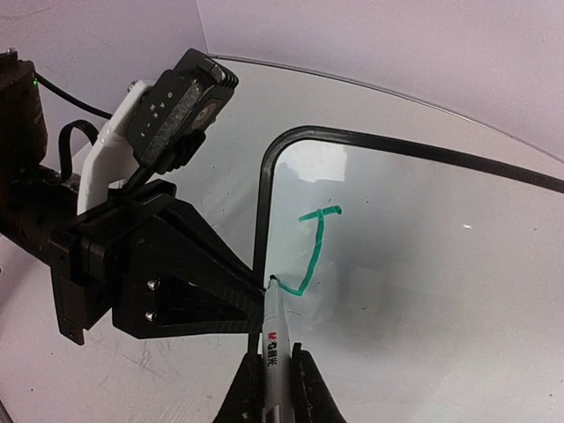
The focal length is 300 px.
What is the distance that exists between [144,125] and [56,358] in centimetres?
30.7

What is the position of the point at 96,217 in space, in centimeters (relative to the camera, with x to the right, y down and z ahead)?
(-8.0, 0.2, 12.1)

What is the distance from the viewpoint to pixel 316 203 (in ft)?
0.40

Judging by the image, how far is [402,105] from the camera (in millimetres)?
449

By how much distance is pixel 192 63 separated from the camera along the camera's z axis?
0.353 feet

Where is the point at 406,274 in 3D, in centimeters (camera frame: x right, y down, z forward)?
(5.7, 2.7, 12.2)

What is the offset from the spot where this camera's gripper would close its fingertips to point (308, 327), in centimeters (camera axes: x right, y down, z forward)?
(1.5, 0.7, 5.3)

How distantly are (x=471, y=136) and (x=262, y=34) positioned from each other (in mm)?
452

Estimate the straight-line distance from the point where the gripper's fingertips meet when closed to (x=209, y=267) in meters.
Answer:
0.06

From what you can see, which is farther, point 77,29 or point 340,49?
point 340,49

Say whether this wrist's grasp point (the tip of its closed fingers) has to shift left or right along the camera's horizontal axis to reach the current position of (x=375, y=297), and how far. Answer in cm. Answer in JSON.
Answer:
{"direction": "right", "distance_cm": 4.4}

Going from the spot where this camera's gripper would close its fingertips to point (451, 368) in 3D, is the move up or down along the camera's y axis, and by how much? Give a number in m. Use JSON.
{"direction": "down", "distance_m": 0.037}

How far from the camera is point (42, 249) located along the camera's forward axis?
13.0 cm

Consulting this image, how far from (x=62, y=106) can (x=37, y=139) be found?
0.41 metres

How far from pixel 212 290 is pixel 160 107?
0.271ft

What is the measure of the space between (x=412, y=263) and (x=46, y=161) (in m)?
0.57

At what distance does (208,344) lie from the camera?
259 millimetres

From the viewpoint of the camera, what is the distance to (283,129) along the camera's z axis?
0.43 m

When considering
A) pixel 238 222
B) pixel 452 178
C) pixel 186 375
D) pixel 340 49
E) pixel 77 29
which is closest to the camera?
pixel 452 178

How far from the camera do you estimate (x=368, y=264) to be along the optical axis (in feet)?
0.41

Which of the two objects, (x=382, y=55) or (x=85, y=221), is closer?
(x=85, y=221)

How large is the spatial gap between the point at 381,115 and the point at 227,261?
1.262 ft

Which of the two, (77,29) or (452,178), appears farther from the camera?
(77,29)

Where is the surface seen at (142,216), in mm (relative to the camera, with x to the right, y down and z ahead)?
(-62, 1, 134)

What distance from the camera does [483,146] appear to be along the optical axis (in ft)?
1.25

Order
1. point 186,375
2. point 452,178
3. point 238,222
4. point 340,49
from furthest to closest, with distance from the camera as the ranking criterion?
point 340,49
point 238,222
point 186,375
point 452,178

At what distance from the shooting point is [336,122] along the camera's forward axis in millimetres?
431
